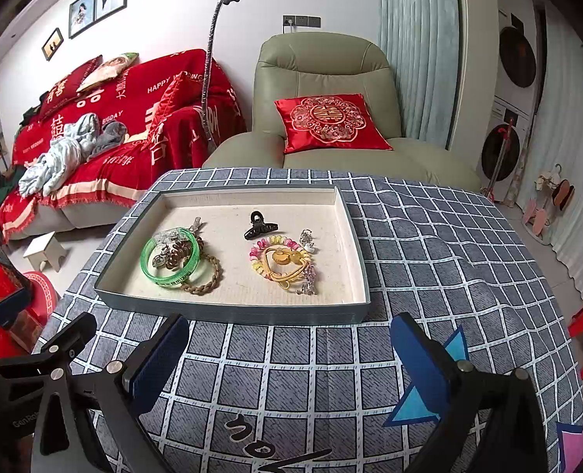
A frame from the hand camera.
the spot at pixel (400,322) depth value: 8.9 centimetres.
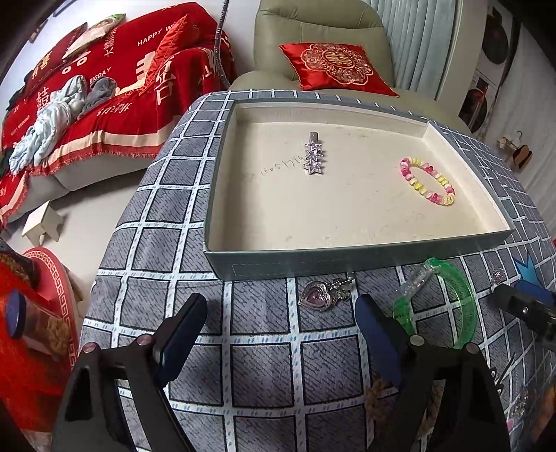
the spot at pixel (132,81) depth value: 78.7 centimetres.
